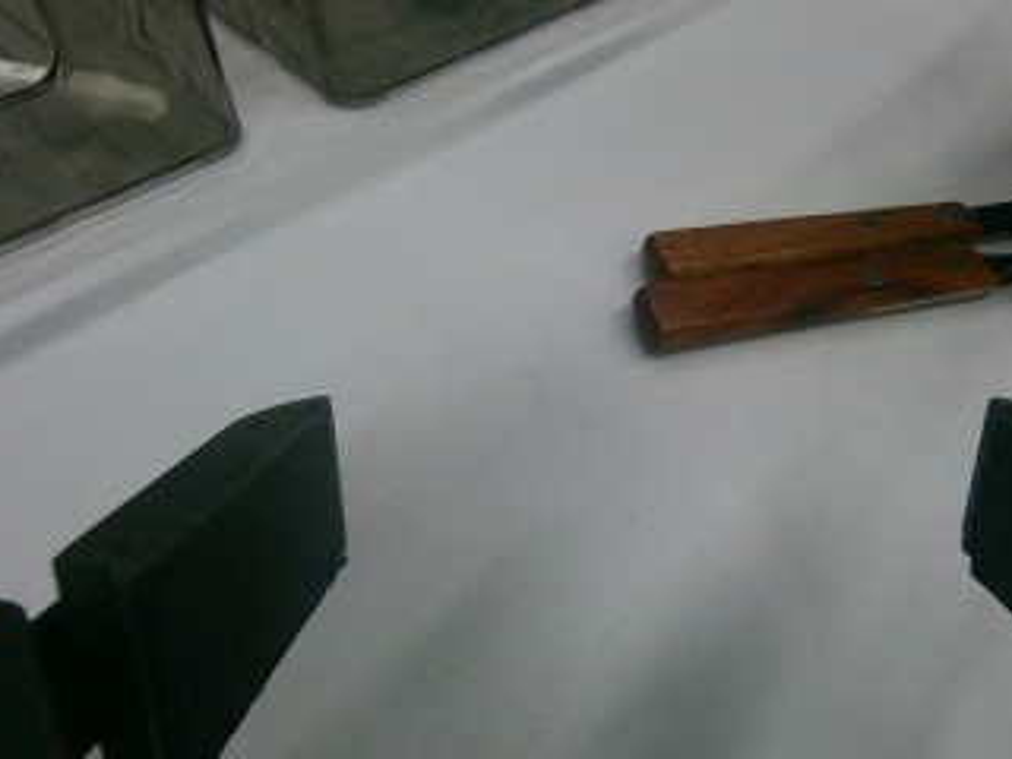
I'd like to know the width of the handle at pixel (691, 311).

The span of the handle at pixel (691, 311) from edge to edge is 0.6 inches.

